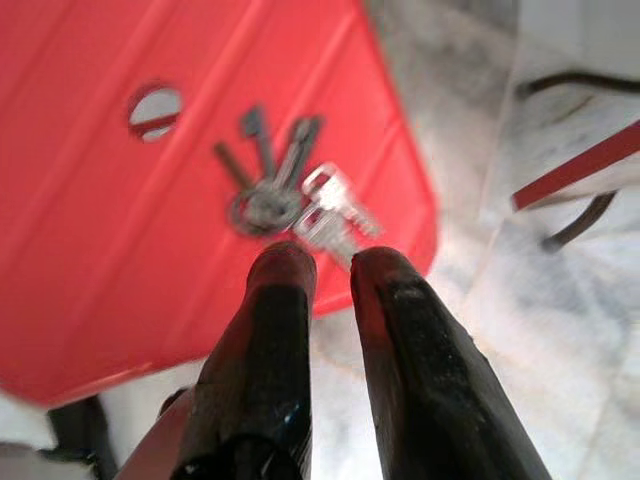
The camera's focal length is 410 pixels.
farther one between the surface at 48,82 and the surface at 551,266: the surface at 551,266
distance from the surface at 551,266 to the surface at 549,292: 4.3 centimetres
the surface at 151,337 range from camera: 21.8 centimetres
spatial distance the surface at 48,82 to the surface at 379,151: 19.2 centimetres
the surface at 132,307 depth from viewpoint: 21.8 centimetres
measured depth of the surface at 264,30: 23.6 centimetres
camera-nearest of the surface at 379,151 and the surface at 549,292: the surface at 379,151
distance between the surface at 132,307 and the surface at 151,337: 1.9 centimetres
